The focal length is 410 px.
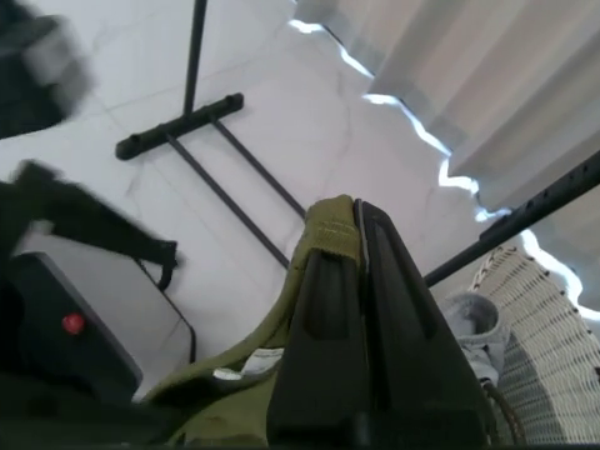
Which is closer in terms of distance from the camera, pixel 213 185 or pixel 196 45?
pixel 196 45

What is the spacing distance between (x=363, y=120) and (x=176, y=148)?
2.112ft

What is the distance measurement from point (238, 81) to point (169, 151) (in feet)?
1.196

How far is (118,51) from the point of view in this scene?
1206 millimetres

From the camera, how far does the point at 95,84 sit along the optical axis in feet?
3.692

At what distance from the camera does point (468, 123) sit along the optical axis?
52.01 inches

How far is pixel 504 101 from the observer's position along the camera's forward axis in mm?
1192

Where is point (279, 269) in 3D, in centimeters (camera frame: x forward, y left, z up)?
(103.3, 5.1, -11.3)

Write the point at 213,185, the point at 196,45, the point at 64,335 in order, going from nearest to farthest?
the point at 64,335 → the point at 196,45 → the point at 213,185

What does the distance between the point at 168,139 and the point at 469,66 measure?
3.021ft

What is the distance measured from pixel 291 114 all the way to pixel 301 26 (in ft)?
1.456

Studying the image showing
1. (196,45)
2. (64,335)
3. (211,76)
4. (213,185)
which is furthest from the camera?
(211,76)

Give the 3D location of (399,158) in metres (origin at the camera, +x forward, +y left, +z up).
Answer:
(1.365, -0.341, 0.228)

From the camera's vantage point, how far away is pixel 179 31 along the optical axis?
1319 mm

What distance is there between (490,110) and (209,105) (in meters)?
0.871

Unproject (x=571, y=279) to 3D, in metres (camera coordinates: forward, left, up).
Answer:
(1.295, -0.910, -0.183)

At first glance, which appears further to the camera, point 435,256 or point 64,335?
point 435,256

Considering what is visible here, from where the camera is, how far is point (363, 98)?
144.7 centimetres

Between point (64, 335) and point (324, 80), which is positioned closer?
point (64, 335)

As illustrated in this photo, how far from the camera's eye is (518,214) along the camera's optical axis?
603 mm

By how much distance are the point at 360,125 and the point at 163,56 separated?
2.182 feet

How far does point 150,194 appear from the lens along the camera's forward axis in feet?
3.368

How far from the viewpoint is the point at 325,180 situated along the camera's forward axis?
1.225 meters
